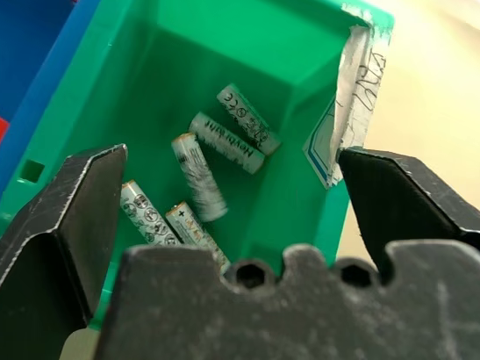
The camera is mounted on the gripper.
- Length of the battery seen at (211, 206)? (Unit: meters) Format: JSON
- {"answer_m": 0.05}
